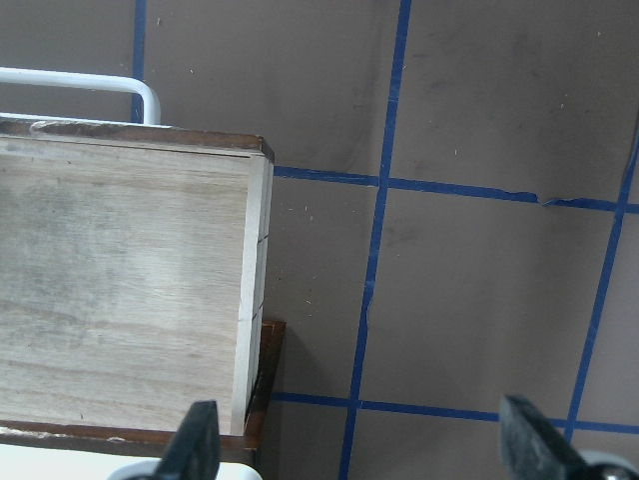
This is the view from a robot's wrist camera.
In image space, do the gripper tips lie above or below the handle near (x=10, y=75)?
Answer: Below.
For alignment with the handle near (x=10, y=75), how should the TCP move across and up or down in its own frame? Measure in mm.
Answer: 218 mm left / 151 mm up.
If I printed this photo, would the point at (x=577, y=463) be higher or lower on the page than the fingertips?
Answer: Lower.
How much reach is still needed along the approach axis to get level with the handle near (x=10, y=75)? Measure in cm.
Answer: ~15.8 cm.
